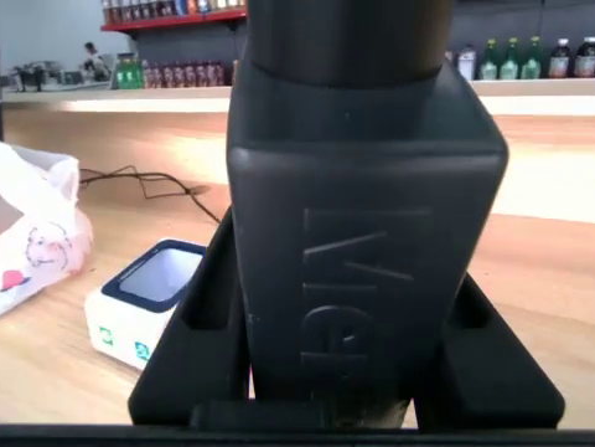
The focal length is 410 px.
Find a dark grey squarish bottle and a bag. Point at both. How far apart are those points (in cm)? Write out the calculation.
Dark grey squarish bottle: pixel (367, 155), depth ≈ 4.9 cm
Bag: pixel (24, 179), depth ≈ 52.8 cm
Offset in the image plane ≈ 36.2 cm
Depth offset = 52.8 − 4.9 = 47.9 cm
Straight-line distance = √(offset in the image plane² + depth offset²) = √(36.2² + 47.9²) = 60.0 cm
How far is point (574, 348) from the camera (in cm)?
32.6
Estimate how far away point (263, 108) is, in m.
0.05
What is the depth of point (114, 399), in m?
0.32
